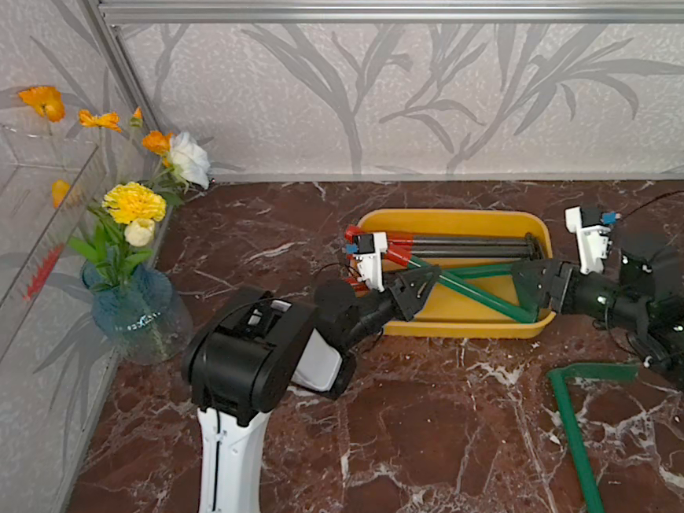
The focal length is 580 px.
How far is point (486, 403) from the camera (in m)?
0.920
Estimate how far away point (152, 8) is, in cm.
94.8
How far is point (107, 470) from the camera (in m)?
0.858
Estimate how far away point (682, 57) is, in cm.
106.2
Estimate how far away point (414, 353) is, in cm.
97.8
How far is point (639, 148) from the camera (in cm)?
123.4
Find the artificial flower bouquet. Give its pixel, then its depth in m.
(136, 201), 0.772 m
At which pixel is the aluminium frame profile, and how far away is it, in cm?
(117, 12), 95.0 cm
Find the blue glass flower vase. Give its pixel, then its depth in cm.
(139, 315), 88.4 cm
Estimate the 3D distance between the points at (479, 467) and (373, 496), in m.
0.160
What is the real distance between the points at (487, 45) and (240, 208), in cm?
59.0
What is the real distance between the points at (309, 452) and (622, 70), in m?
0.862
